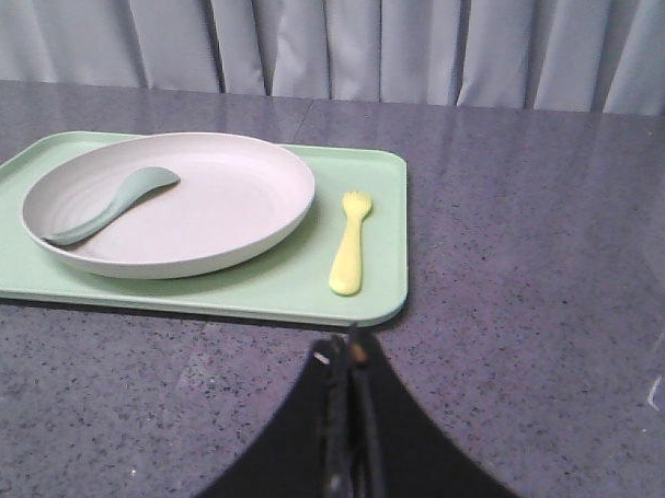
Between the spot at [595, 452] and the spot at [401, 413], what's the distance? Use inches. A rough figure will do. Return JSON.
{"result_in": 9}
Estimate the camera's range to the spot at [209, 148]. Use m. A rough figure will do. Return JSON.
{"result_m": 0.53}
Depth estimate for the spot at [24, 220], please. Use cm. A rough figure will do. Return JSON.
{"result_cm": 39}
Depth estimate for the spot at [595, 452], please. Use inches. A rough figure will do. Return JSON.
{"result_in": 11}
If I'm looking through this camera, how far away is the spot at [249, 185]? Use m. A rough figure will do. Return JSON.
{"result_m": 0.49}
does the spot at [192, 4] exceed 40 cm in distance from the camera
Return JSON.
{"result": true}
